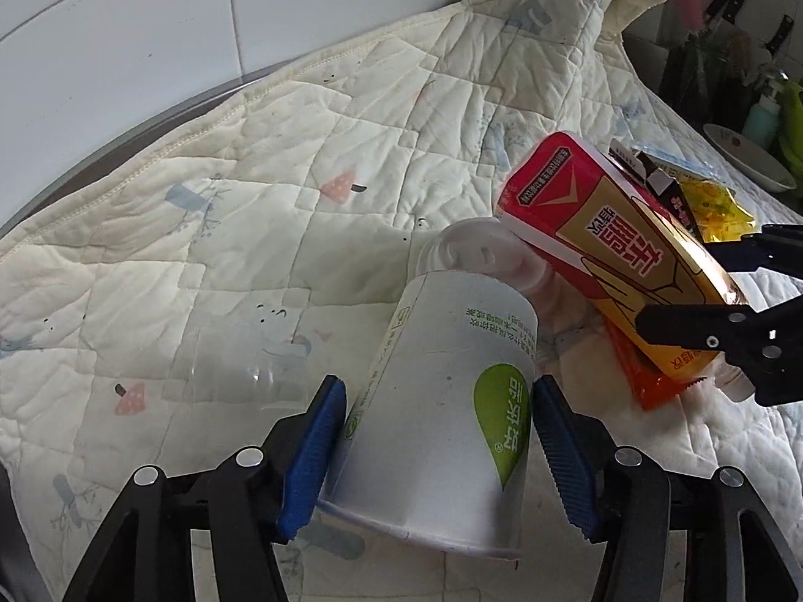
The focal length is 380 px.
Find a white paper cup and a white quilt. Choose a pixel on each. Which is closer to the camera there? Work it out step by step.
White paper cup: at (431, 453), depth ≈ 8.3 cm
White quilt: at (288, 212), depth ≈ 24.9 cm
Compare the depths: 8.3 < 24.9
Answer: white paper cup
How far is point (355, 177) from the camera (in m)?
0.275
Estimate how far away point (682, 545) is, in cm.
12.2
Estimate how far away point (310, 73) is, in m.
0.221
